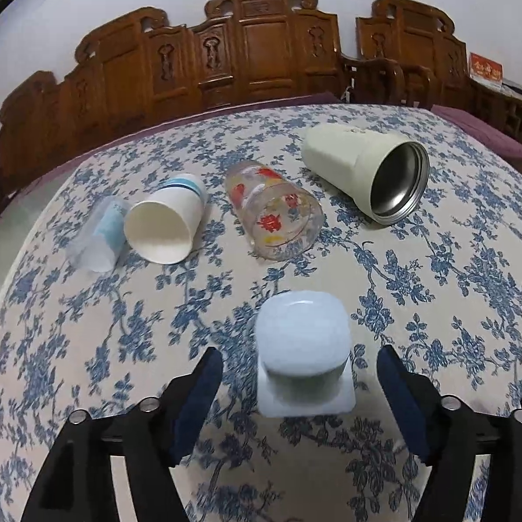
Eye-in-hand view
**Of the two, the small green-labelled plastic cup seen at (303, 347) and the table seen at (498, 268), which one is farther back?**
table

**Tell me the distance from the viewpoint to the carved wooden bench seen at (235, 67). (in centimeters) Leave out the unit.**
91.3

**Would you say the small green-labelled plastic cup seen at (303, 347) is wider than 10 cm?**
No

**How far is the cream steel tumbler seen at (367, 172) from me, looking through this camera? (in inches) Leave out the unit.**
8.5

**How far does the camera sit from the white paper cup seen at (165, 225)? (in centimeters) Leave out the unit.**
21.4

